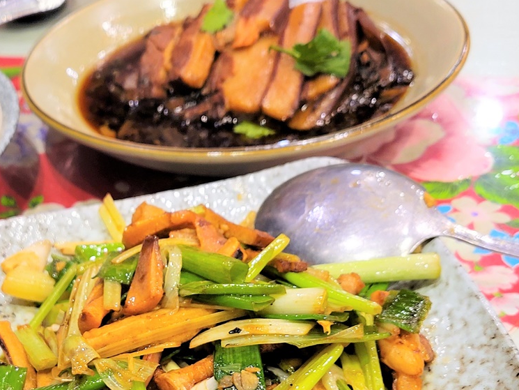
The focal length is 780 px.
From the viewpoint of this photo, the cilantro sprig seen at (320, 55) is 0.40 m away.
